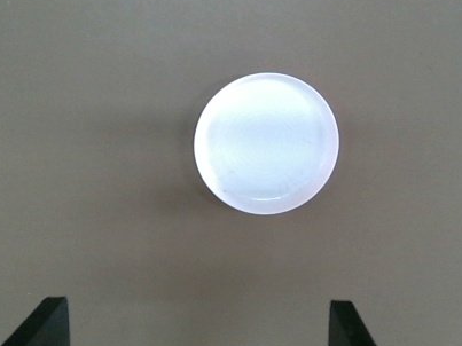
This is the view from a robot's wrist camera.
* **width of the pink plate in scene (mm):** 187
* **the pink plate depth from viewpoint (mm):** 582
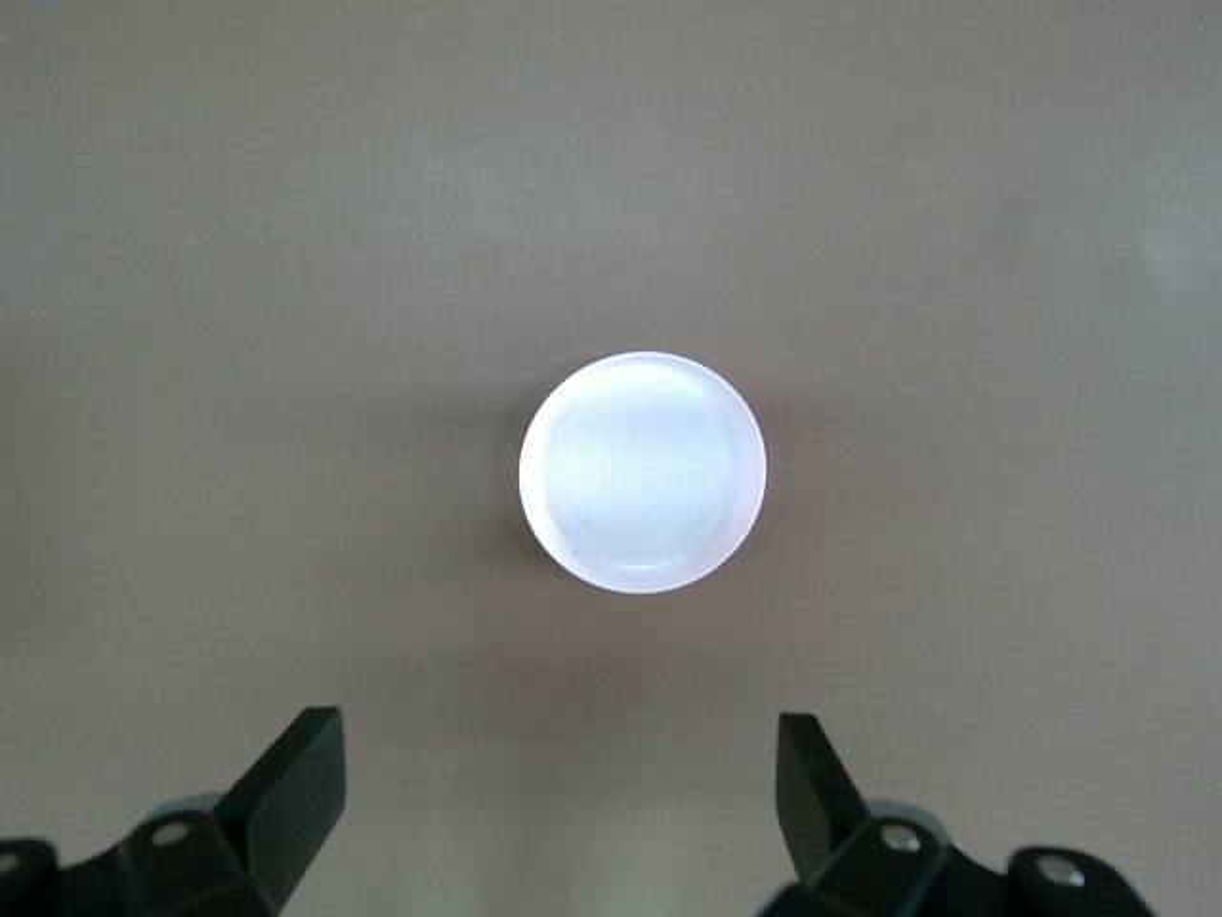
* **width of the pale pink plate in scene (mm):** 187
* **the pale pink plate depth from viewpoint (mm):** 567
